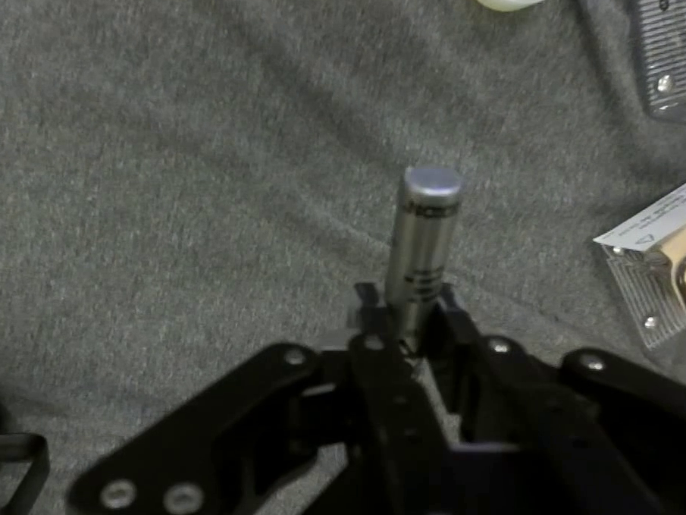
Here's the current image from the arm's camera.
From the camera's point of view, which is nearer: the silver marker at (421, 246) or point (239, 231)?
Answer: The silver marker at (421, 246)
